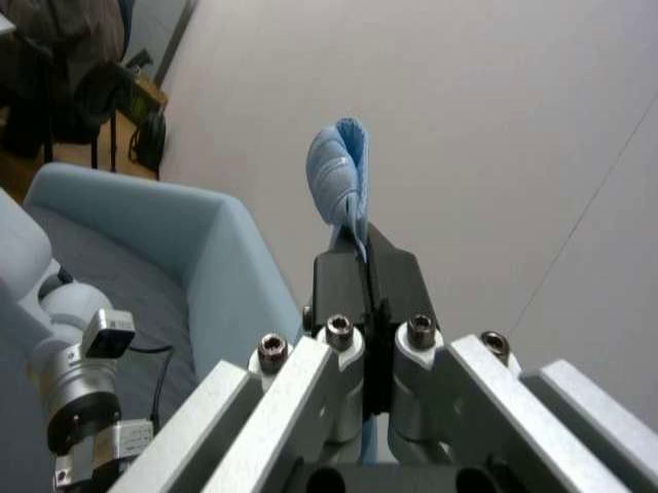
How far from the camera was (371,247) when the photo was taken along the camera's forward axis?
12.7 centimetres

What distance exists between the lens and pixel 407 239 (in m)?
0.787

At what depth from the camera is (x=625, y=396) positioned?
46.5 centimetres
